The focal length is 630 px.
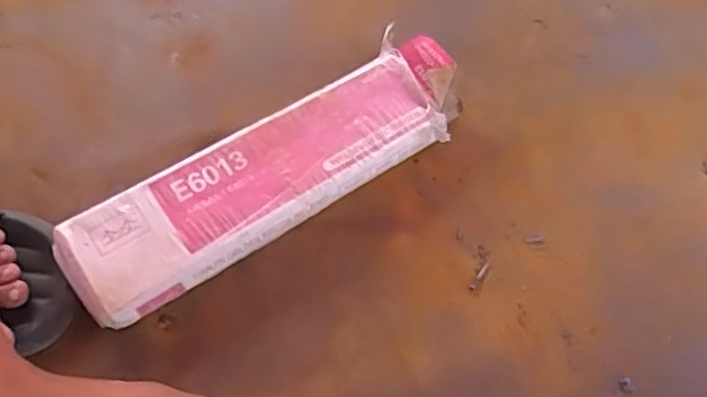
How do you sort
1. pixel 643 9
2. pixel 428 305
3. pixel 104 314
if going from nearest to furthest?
pixel 104 314, pixel 428 305, pixel 643 9

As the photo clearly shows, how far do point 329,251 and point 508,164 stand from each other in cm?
17.8

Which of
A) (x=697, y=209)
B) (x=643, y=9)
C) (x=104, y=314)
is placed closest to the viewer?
(x=104, y=314)

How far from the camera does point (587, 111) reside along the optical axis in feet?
1.849

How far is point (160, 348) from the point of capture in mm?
466

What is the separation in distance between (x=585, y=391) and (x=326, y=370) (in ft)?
0.636

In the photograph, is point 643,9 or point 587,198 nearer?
point 587,198

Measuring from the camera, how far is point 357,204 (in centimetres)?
51.8

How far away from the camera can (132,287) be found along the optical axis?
1.453ft

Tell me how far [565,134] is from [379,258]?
20.3cm

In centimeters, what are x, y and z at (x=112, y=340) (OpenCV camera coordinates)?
(-17.9, 10.6, 46.6)

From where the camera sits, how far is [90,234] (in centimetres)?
45.1

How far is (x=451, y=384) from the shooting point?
0.462 meters

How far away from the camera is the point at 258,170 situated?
48.8 centimetres

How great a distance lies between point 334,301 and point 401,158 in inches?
5.16

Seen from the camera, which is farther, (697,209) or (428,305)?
(697,209)

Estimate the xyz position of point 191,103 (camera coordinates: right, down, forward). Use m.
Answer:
(-0.143, -0.084, 0.554)

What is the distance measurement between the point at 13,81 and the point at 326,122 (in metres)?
0.286

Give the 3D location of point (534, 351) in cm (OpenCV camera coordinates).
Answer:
(13.9, 11.7, 47.9)

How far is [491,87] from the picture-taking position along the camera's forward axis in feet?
1.904

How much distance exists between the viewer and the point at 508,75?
1.915 ft

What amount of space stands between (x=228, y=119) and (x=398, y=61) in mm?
157

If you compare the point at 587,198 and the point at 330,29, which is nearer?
the point at 587,198
